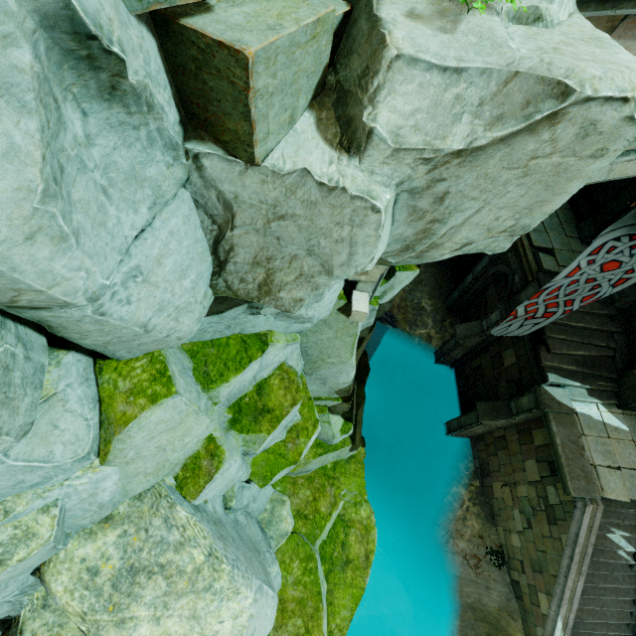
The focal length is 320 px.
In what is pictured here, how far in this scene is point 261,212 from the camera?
2697 mm

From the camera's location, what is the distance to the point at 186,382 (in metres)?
4.55

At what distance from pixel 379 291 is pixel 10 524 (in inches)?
290

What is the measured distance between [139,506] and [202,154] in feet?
15.7

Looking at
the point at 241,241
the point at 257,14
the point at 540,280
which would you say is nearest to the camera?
the point at 257,14

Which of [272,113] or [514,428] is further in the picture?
[514,428]

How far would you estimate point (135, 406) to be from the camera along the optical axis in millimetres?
3904

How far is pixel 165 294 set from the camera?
2.87 m

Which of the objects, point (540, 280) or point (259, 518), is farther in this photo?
point (540, 280)

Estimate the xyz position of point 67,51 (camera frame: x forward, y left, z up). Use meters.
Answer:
(1.36, 1.07, 1.14)

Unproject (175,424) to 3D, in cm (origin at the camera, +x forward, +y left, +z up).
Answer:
(440, 197, -148)

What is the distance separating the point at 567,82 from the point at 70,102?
9.39ft

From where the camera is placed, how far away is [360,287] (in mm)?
6758

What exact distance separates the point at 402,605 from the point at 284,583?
20.1ft

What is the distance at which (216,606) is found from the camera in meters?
4.22

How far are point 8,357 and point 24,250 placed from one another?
1348 millimetres

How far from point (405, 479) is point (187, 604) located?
435 inches

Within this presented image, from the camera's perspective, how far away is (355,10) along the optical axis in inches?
108

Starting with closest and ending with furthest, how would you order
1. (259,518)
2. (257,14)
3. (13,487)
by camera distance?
1. (257,14)
2. (13,487)
3. (259,518)

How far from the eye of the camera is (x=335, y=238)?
282cm

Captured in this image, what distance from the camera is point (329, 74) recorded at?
2850 millimetres

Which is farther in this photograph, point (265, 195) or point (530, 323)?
point (530, 323)

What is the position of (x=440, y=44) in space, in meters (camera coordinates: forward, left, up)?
(2.27, -0.88, 1.95)
